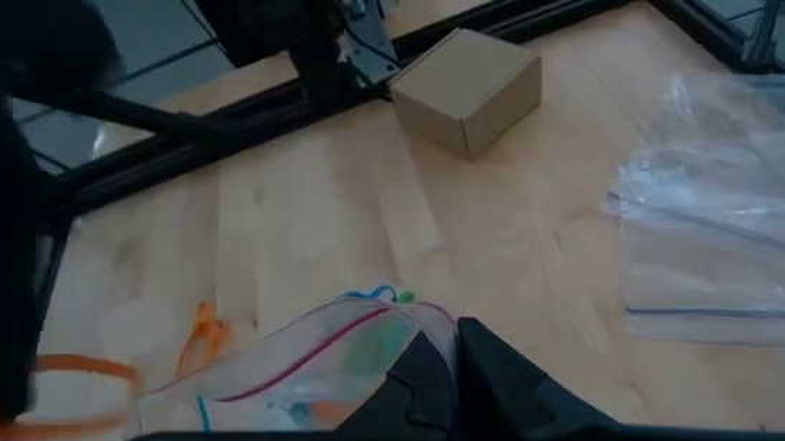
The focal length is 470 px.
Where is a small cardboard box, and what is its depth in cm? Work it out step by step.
Location: (466, 90)
Endpoints: (418, 133), (516, 46)
Size in pixels = √((516 - 418)² + (133 - 46)²) = 131 px
Real size ≈ 12.2 cm
Distance from the camera = focal length × real size / size in pixels = 470 × 12.2 / 131 = 43.8 cm
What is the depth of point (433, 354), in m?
0.082
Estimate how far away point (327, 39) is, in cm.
47.9
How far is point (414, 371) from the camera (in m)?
0.075
